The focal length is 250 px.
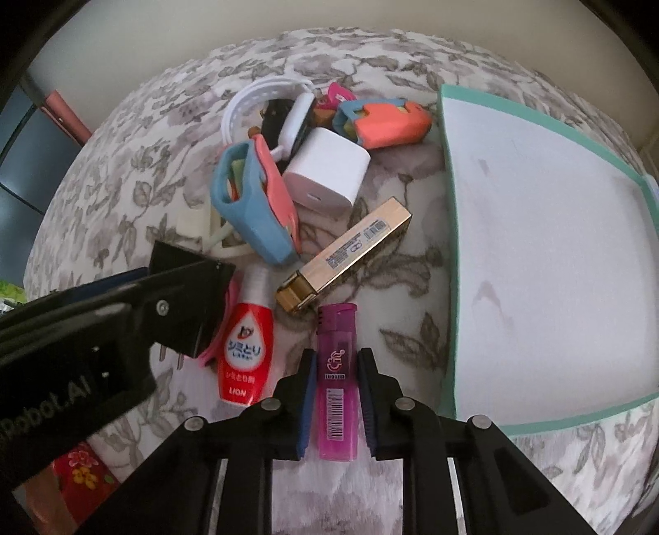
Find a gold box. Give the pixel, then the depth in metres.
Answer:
[347, 258], 0.122 metres

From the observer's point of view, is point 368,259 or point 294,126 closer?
point 294,126

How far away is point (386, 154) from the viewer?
0.158 m

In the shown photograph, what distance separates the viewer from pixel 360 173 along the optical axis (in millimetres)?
133

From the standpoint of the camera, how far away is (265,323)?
0.126 m

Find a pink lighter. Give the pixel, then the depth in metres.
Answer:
(335, 378), 0.107 metres

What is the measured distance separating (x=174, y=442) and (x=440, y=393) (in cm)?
11.9

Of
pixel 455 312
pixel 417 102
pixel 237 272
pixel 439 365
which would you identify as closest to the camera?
pixel 455 312

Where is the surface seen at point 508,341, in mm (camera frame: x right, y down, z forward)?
(96, 28, 113)

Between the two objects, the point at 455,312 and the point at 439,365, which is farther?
the point at 439,365

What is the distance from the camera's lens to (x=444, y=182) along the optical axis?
146mm

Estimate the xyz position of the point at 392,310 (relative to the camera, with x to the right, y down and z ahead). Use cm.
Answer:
(3.1, 1.0, 13.1)

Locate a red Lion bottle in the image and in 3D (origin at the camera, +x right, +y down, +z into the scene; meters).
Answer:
(246, 354), at (-0.043, 0.032, 0.117)

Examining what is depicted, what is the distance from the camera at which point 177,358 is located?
141 mm

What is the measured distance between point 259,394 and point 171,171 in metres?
0.223

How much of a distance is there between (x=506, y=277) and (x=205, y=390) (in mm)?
192

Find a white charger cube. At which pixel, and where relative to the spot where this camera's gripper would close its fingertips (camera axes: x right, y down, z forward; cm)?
(325, 173), offset (-0.6, -9.8, -0.5)

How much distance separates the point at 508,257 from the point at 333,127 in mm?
142

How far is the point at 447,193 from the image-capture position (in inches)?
5.66

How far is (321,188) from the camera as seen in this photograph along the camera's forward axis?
0.126 metres

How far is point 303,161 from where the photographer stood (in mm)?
122

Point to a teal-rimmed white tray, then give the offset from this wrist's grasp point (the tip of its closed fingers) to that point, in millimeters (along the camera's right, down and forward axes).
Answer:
[535, 261], offset (125, -55, -8)

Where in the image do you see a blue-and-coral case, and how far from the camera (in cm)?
[250,205], 8.8 cm
